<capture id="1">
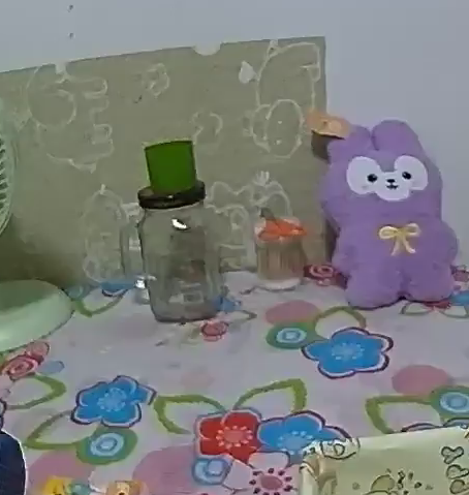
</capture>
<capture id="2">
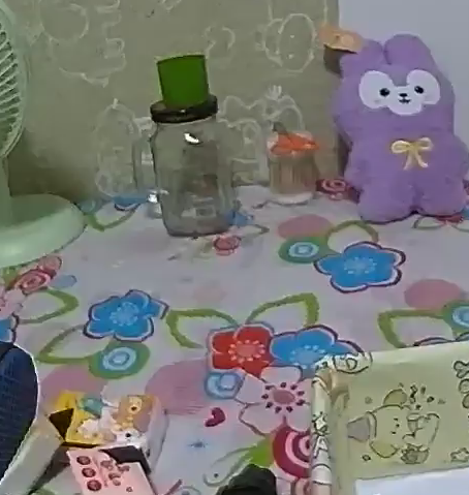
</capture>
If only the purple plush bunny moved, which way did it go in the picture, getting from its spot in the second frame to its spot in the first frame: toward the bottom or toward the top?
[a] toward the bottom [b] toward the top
a
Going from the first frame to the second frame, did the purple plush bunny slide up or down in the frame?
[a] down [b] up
b
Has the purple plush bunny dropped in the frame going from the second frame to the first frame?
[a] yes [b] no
a
